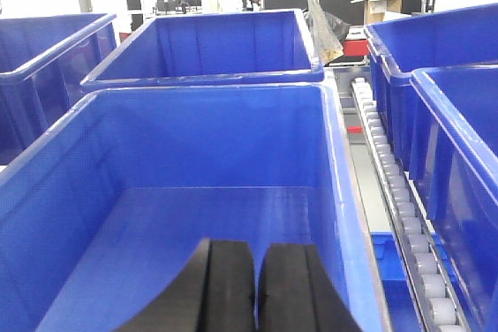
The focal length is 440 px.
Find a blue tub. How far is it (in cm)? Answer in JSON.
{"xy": [92, 221], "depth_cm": 57.5}
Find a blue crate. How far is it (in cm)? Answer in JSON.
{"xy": [265, 47], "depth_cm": 105.6}
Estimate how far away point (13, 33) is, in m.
1.15
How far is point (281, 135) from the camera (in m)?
0.62
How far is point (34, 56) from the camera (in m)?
1.16
